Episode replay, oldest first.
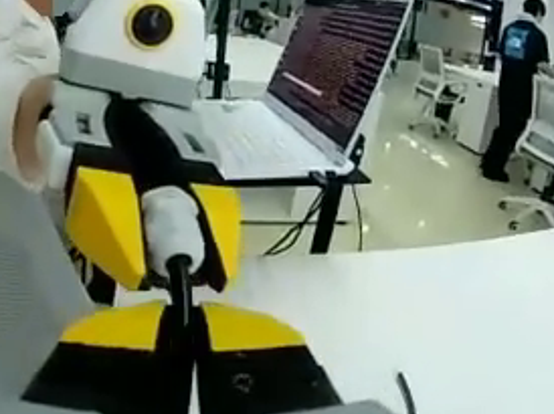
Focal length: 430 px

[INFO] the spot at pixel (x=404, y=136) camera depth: 4.2 m.
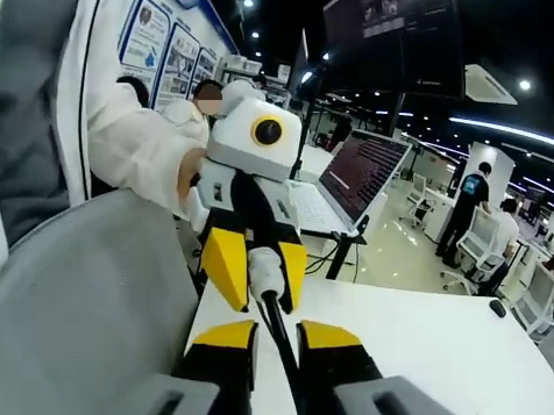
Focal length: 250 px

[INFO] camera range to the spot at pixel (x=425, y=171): 5.0 m.
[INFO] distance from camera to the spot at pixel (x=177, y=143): 0.3 m.
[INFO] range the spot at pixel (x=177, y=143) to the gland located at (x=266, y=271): 0.2 m.
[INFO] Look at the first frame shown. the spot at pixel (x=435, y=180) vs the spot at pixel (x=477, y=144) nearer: The spot at pixel (x=435, y=180).
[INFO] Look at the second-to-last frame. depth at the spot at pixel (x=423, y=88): 4.4 m.
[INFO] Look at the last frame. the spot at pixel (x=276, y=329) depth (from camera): 0.1 m.
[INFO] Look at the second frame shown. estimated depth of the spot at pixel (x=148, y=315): 0.3 m.
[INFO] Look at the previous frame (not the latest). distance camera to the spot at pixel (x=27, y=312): 0.3 m.
